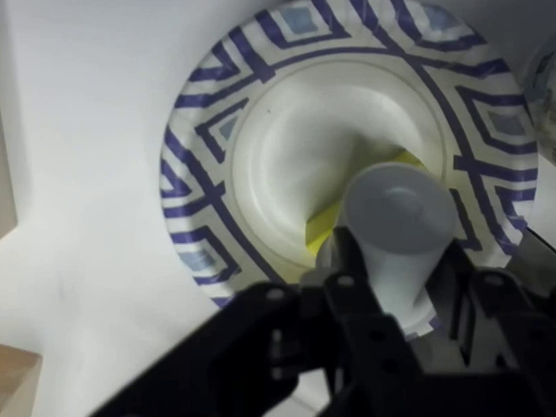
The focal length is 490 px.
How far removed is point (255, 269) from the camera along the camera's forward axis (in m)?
0.224

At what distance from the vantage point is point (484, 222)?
0.677 ft

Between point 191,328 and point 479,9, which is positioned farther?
point 191,328

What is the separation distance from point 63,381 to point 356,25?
235 mm

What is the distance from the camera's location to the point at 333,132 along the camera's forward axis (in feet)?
0.722

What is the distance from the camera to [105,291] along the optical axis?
251mm

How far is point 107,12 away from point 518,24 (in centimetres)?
17.4

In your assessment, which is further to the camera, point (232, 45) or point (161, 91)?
point (161, 91)

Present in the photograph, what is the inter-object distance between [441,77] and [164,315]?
0.578 ft

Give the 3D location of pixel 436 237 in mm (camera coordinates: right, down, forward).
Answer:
(49, 9, 149)

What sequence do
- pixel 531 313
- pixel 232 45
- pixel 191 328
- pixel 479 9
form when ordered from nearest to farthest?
pixel 531 313 < pixel 232 45 < pixel 479 9 < pixel 191 328

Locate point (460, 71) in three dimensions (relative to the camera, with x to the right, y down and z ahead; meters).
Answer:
(0.071, -0.054, 0.188)

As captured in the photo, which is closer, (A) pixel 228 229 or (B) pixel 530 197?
(B) pixel 530 197

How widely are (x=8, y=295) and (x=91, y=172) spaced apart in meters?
0.081

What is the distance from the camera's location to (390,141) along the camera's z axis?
0.725 ft

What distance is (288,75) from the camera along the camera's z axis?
212mm

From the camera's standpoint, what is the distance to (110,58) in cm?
21.3

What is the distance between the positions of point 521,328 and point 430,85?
13.3 centimetres

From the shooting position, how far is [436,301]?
15.7 centimetres

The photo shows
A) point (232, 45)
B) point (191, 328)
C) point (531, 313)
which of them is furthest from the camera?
point (191, 328)

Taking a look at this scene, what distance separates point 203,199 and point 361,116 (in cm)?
7.9

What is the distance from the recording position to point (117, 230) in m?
0.240

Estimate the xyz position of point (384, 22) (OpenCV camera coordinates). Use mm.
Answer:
(39, -68, 176)
